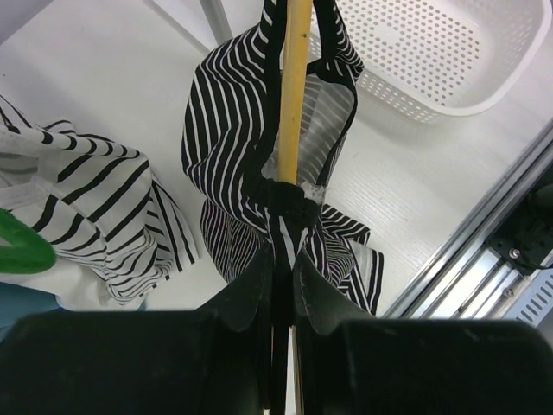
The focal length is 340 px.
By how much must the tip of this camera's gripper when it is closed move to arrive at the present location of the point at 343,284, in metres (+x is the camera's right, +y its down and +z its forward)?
(0.079, 0.079, 0.283)

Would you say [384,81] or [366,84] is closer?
[384,81]

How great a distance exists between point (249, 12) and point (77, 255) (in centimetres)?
47.2

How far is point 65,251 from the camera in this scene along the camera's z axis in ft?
0.69

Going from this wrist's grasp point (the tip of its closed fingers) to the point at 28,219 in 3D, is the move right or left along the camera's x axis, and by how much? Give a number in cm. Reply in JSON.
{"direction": "left", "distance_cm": 13.2}

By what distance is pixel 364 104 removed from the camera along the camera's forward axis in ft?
1.65

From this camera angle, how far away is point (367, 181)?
1.585ft

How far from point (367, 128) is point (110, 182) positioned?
36.8 cm

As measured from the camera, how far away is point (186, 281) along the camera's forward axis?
0.46 meters

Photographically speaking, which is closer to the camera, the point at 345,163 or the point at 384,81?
the point at 384,81

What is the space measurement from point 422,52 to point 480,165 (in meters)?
0.19

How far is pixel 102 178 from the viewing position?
0.25 meters

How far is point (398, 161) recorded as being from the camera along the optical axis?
48.7 centimetres

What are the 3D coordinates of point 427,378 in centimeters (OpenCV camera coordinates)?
(1.3, 1.5, 3.0)

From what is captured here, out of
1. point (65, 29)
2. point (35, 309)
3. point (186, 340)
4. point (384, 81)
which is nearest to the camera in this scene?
point (186, 340)

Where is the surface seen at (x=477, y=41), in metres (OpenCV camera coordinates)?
(0.303, -0.256, 0.515)

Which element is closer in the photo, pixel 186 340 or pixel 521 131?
pixel 186 340

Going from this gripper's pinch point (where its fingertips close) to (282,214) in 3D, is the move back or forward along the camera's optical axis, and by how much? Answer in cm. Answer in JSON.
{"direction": "back", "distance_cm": 1.9}

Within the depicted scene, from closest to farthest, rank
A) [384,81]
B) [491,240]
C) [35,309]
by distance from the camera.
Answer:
[35,309] → [384,81] → [491,240]

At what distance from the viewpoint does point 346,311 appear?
0.254ft

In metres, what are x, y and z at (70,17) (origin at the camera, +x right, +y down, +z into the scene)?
(-0.341, -0.308, 0.540)

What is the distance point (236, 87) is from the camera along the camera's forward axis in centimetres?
18.2

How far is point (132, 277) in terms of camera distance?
1.135ft

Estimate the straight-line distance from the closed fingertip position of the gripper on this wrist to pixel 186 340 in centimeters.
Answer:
11.2

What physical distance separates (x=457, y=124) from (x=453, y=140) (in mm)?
27

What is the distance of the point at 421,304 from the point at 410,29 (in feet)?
1.36

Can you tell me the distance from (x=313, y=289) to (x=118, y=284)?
30.7cm
